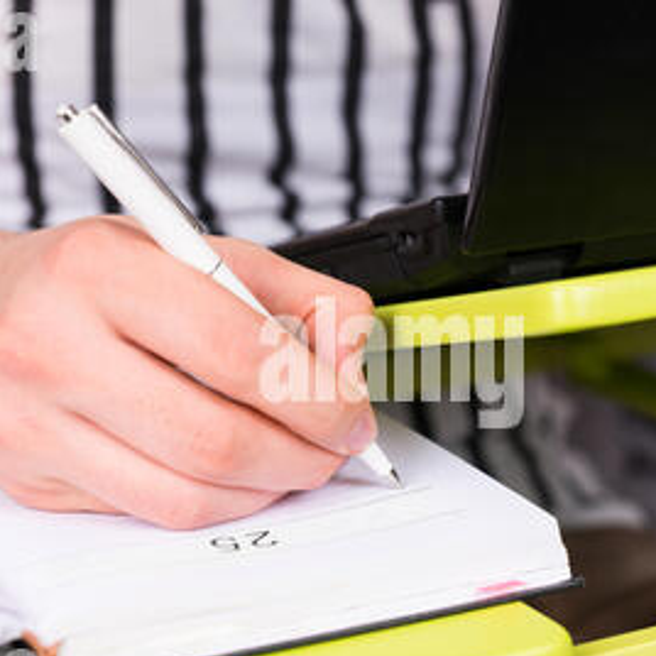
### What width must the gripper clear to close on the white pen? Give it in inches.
The white pen: about 0.4 inches.

